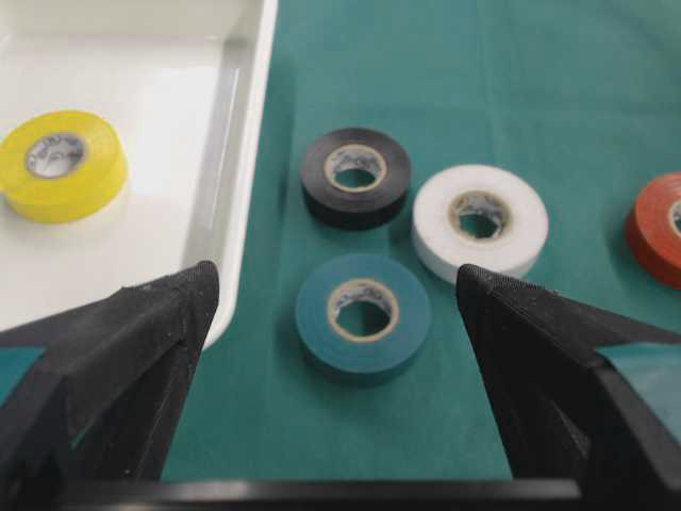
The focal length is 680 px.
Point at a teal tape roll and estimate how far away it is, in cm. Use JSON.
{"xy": [355, 277], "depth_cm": 36.5}
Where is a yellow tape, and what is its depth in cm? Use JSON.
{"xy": [62, 160], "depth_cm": 41.4}
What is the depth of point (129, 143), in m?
0.44
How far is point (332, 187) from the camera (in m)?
0.40
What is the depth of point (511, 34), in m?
0.50
